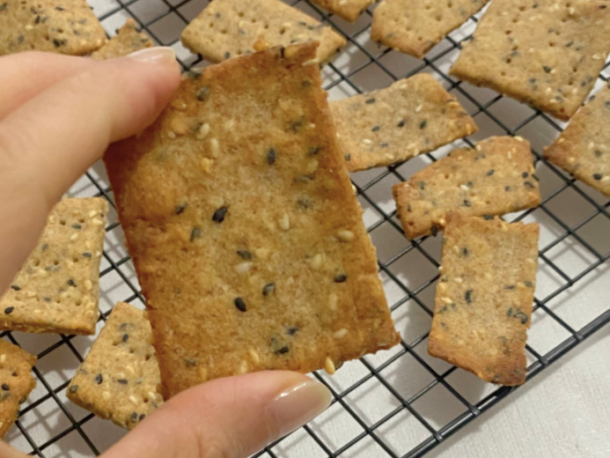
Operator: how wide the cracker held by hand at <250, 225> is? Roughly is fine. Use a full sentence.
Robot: The physical width of the cracker held by hand at <250, 225> comes out to 5cm.
